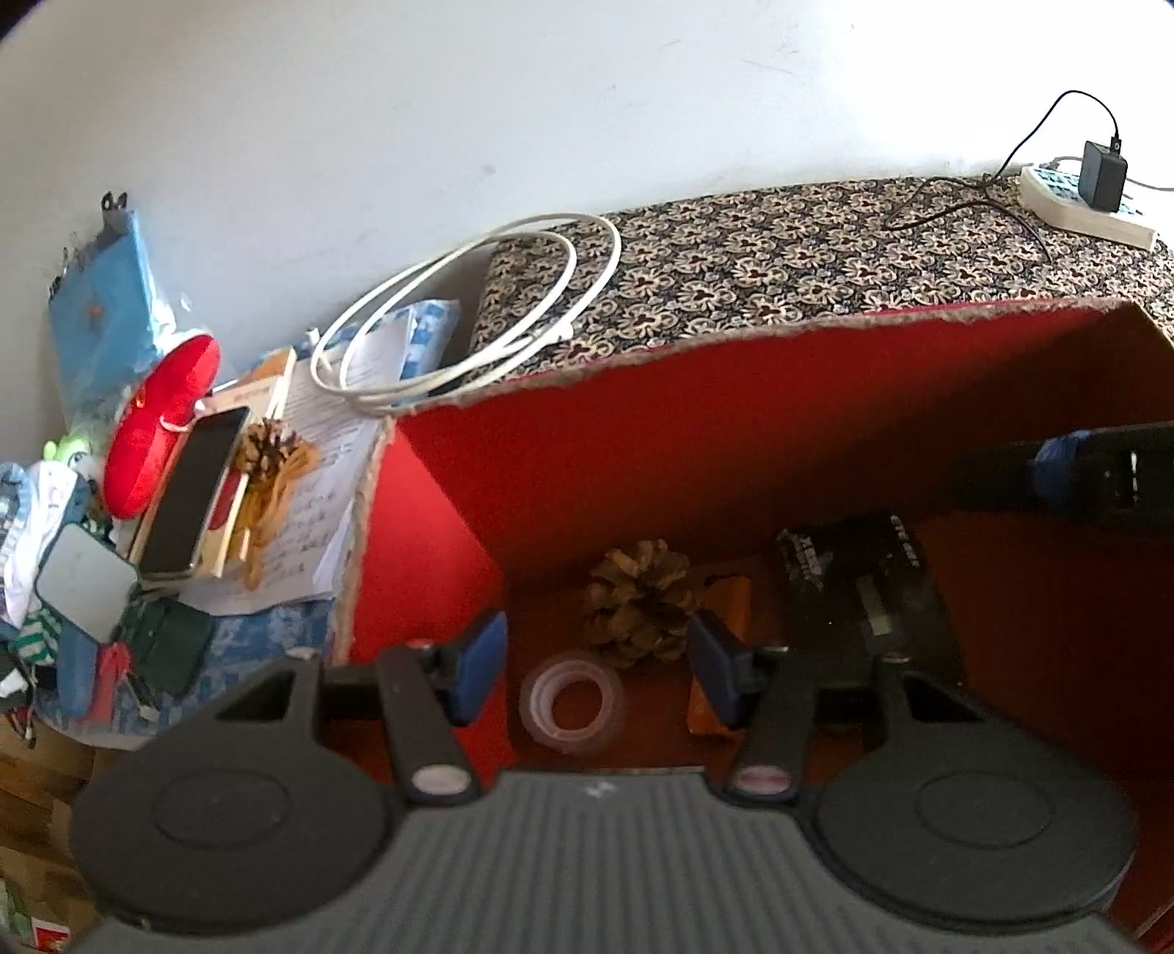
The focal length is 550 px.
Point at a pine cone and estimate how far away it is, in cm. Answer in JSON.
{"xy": [638, 598], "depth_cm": 20.9}
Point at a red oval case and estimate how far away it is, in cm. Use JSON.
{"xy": [154, 429], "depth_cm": 37.9}
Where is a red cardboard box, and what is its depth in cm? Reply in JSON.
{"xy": [660, 441], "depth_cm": 18.1}
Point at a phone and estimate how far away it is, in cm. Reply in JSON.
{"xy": [195, 492], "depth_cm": 34.9}
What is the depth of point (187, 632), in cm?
30.9
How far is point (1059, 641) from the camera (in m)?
0.175
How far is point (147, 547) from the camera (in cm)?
32.4
